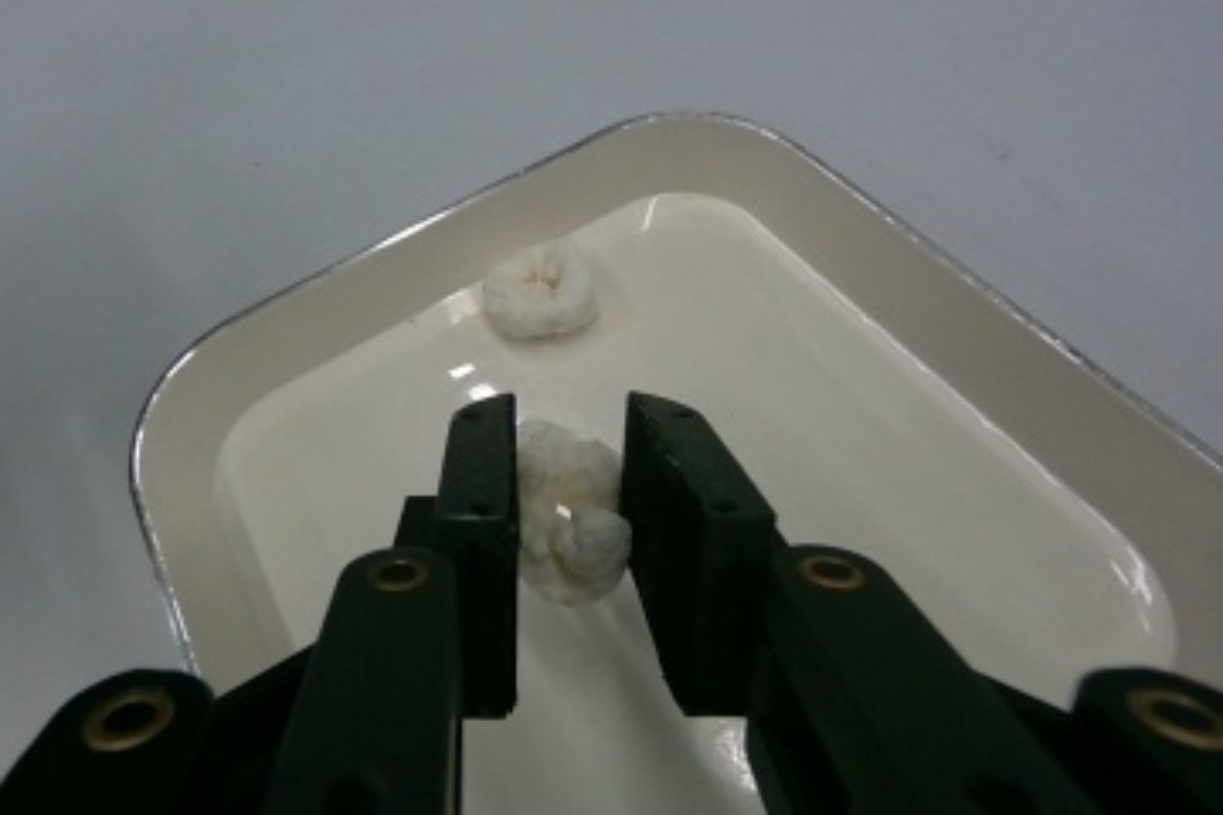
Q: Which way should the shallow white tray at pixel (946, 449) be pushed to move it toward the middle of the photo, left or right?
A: left
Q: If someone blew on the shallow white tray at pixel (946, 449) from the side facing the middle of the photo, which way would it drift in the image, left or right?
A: right
